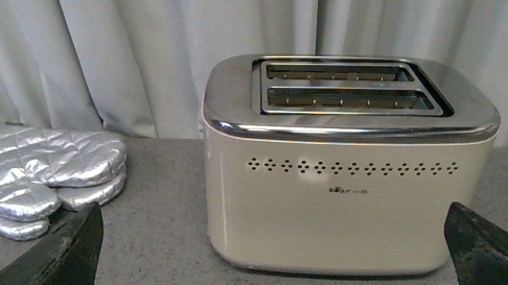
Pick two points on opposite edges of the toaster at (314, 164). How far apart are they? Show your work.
Physical span ≈ 22.9 cm
Edges: (205, 163), (482, 168)
Apparent span = √((482 - 205)² + (168 - 163)²) = 277 px
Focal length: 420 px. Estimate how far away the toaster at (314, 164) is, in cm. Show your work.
Depth = focal length · physical span / apparent span = 420 · 22.9 / 277 = 34.7 cm
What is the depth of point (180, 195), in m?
0.522
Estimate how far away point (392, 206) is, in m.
0.349
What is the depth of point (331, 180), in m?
0.337
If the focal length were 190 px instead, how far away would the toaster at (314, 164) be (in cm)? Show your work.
Depth = focal length · physical span / apparent span = 190 · 22.9 / 277 = 15.7 cm
